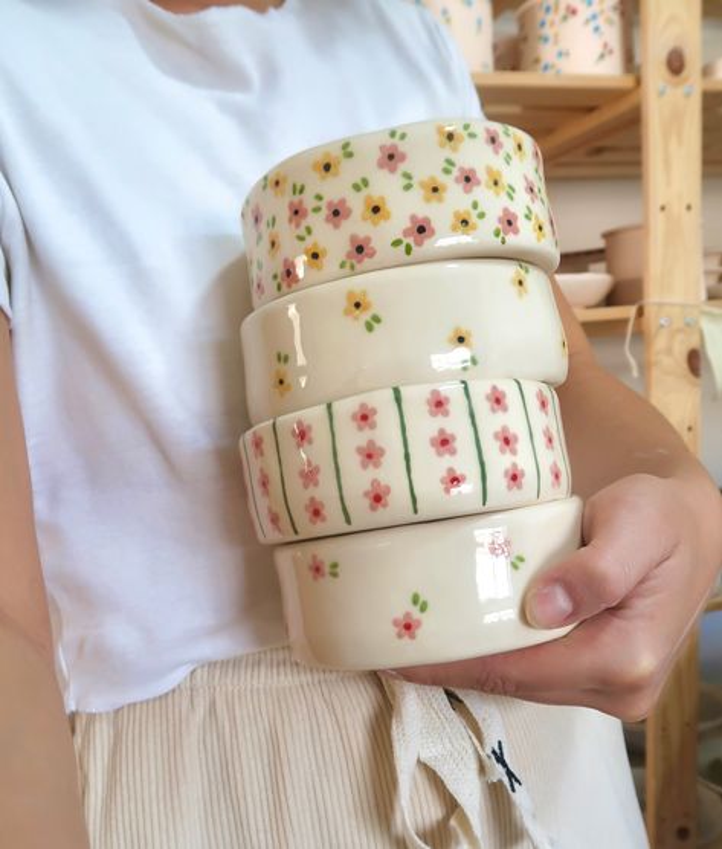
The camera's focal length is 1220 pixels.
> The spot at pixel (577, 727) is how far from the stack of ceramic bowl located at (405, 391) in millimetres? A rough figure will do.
approx. 251 mm
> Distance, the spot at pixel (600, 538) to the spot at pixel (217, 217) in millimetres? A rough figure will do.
approx. 243 mm
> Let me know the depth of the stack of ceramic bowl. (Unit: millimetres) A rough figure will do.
approx. 495 mm
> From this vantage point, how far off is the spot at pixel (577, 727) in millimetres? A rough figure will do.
approx. 647 mm
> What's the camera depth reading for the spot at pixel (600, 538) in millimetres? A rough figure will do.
approx. 521 mm
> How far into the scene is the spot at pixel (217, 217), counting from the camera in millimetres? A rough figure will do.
approx. 602 mm
